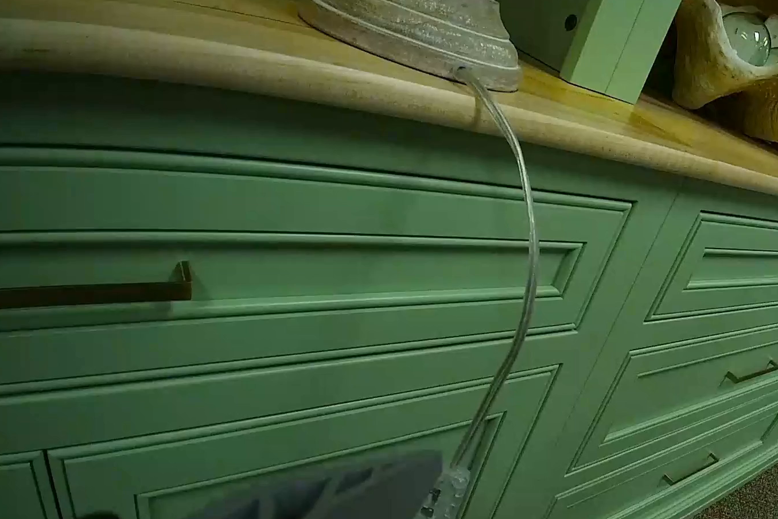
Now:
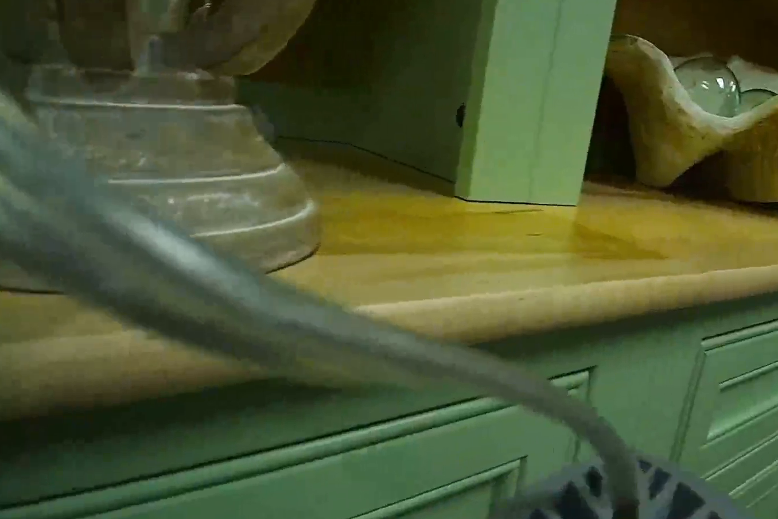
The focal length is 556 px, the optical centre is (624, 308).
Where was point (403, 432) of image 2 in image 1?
[537, 199]
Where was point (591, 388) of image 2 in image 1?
[629, 215]
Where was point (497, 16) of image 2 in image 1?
out of view
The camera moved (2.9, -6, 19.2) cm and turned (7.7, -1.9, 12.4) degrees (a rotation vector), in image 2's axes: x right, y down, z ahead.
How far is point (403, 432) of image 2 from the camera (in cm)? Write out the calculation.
Same point in image 1: (537, 199)
Lens distortion: small
With the camera's turn undone = (537, 199) rotated by (-7.7, 1.9, -12.4) degrees = (544, 294)
Parallax in x = 544 - 403 = 141 px
Pixels from centre = 544 - 624 = -80 px
Depth = (focal length * move right - pixels from centre * move ahead) / parallax = (556 * 2.9 - (-80) * 19.2) / 141 = (1612.4 - (-1536)) / 141 = 3148.4 / 141 = 22.3 cm
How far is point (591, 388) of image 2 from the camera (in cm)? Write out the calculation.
Same point in image 1: (629, 215)
Lens distortion: small
With the camera's turn undone = (629, 215) rotated by (-7.7, 1.9, -12.4) degrees = (635, 289)
Parallax in y = 289 - 388 = -99 px
Pixels from centre = 289 - 308 = -19 px
Depth = (focal length * move down - pixels from centre * move ahead) / parallax = (556 * (-6) - (-19) * 19.2) / (-99) = (-3336 - (-364.8)) / (-99) = -2971.2 / (-99) = 30.0 cm
